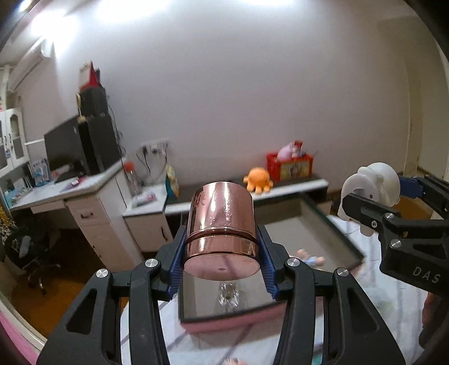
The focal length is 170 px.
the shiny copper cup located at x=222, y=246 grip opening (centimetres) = 3.9
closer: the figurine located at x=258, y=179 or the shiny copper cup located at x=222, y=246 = shiny copper cup
